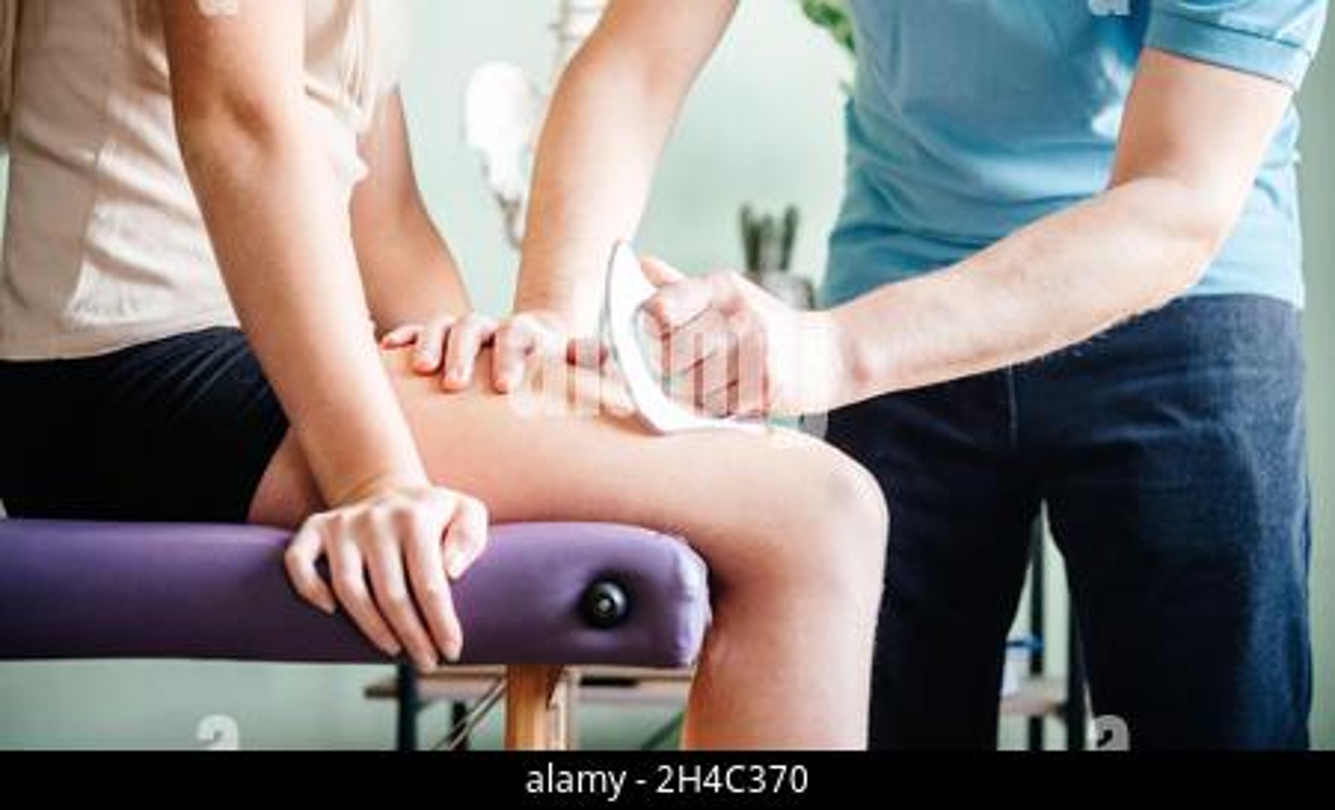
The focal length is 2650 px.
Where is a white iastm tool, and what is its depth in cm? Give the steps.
Position in the image: (639, 363)
Edge pixels: (612, 253), (686, 431)
Size in pixels = sqrt((686 - 612)^2 + (431 - 253)^2) = 193 px
Real size ≈ 10.0 cm
Depth = focal length * real size / size in pixels = 2650 * 10.0 / 193 = 137.3 cm
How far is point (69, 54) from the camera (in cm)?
151.3
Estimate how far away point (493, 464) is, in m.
1.38
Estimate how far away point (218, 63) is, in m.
1.43
